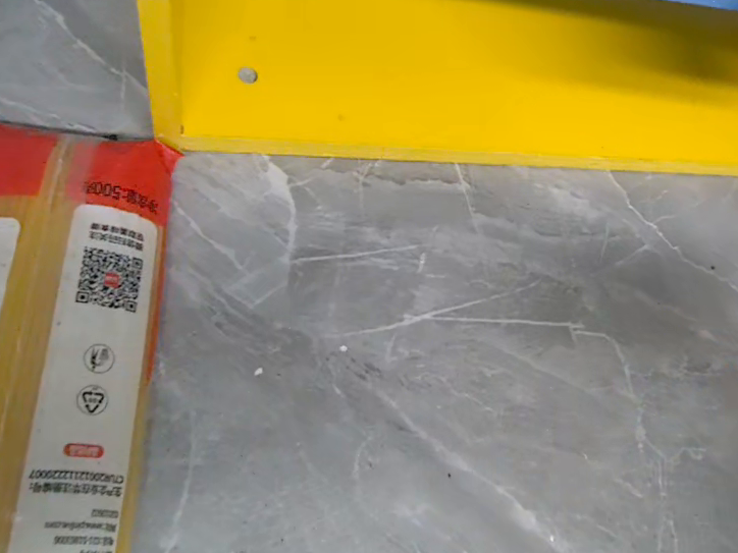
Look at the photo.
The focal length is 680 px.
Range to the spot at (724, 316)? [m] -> 0.379
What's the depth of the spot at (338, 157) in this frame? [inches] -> 14.5
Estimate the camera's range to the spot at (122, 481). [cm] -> 27.9
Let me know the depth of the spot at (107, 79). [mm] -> 363
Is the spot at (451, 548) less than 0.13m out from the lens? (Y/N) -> N.
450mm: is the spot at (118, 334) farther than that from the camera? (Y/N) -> N.
